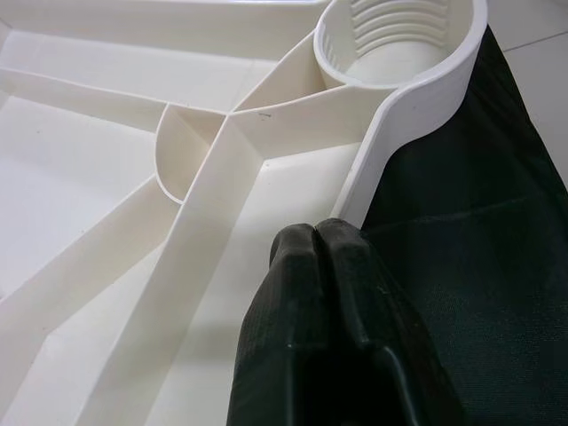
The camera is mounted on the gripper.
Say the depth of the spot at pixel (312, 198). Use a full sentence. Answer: The camera is separated from the spot at pixel (312, 198) by 5.2 in.
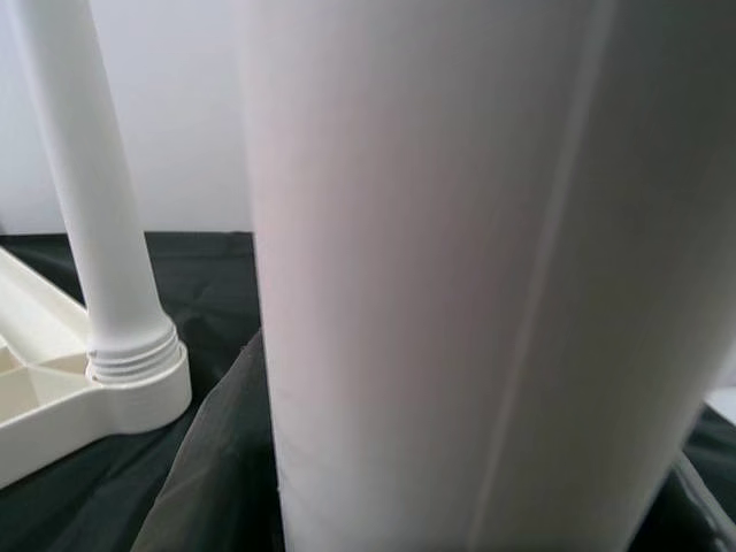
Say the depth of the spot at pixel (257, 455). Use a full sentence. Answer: The camera is separated from the spot at pixel (257, 455) by 2.5 in.
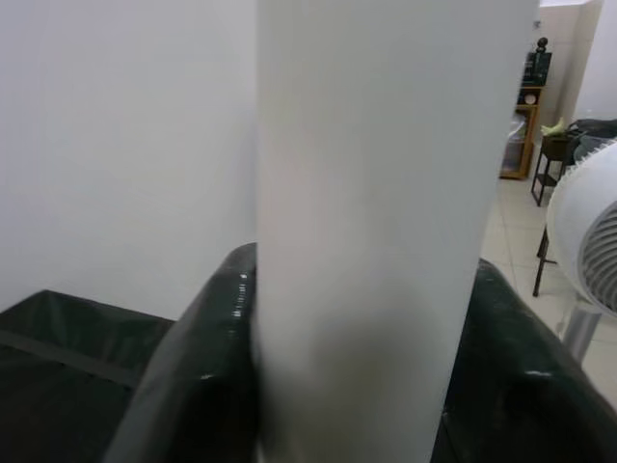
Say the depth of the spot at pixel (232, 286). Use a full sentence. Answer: The camera is separated from the spot at pixel (232, 286) by 2.6 in.
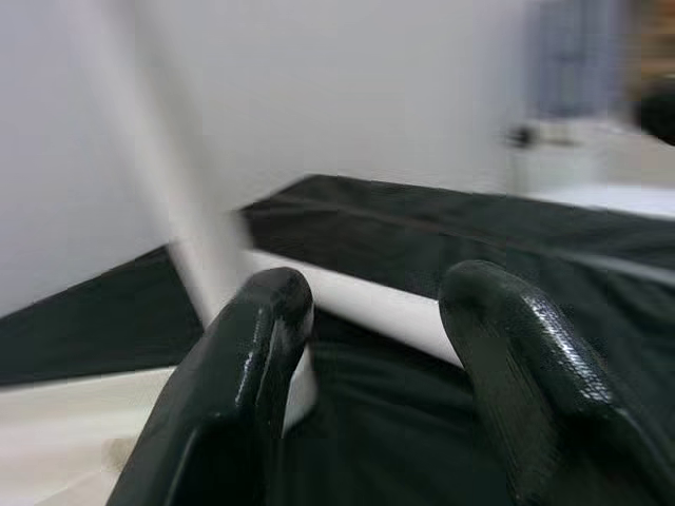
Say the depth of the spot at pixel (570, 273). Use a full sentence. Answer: The camera is separated from the spot at pixel (570, 273) by 13.7 in.
